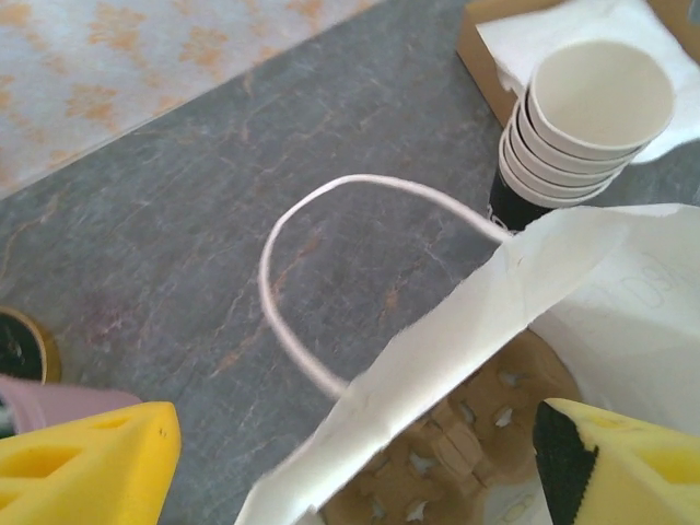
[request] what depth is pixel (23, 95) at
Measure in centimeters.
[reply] ~44.7 centimeters
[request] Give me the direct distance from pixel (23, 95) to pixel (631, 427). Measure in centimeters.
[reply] ~57.5 centimeters
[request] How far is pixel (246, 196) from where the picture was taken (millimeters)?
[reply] ~471 millimeters
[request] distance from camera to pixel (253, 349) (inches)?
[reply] ~16.2 inches
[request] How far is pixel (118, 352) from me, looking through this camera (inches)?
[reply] ~16.5 inches
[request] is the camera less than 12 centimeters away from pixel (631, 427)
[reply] Yep
